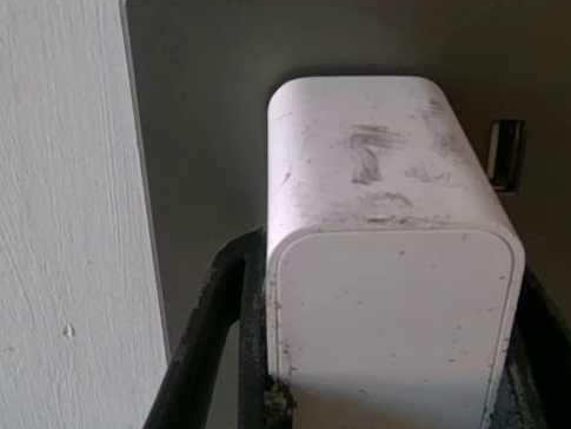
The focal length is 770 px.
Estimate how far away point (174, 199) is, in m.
0.128
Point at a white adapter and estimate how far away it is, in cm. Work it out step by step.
Position in the image: (390, 328)
Opposite edges: (267, 312), (512, 312)
Apparent size = 512 − 267 = 245 px
True size ≈ 3.0 cm
Depth = focal length × true size ÷ apparent size = 770 × 3.0 ÷ 245 = 9.4 cm
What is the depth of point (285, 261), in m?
0.089
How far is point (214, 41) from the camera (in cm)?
11.5
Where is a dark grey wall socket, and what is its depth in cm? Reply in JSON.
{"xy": [396, 33], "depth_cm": 11.6}
